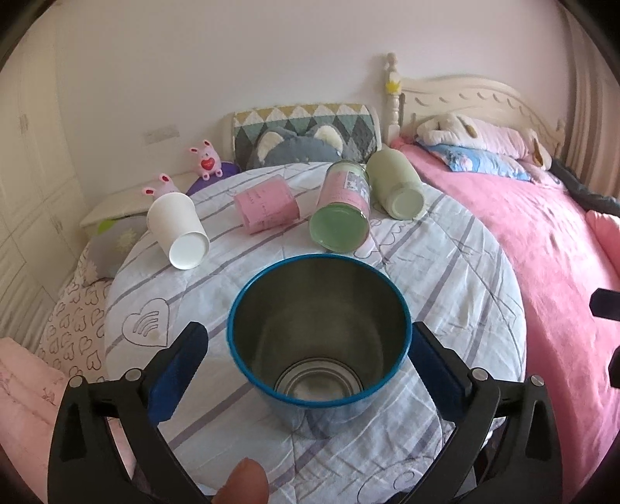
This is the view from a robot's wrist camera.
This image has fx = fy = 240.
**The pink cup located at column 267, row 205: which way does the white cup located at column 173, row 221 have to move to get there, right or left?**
Right

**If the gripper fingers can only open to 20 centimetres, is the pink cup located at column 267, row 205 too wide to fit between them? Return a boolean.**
False

